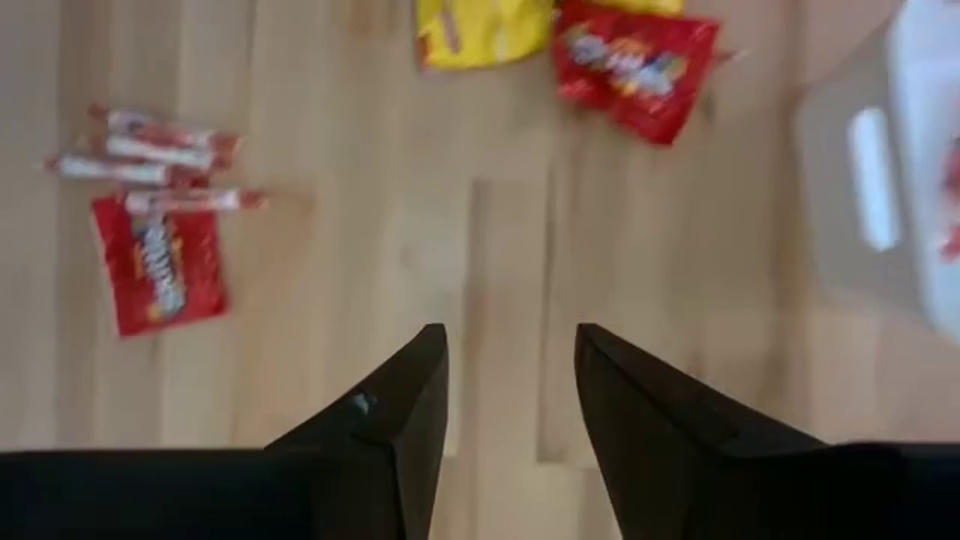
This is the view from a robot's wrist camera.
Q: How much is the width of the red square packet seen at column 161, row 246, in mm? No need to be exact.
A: 70 mm.
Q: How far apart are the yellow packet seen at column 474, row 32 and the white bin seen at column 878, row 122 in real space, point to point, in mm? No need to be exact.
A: 190 mm.
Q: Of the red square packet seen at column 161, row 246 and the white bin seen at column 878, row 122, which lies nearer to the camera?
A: The white bin.
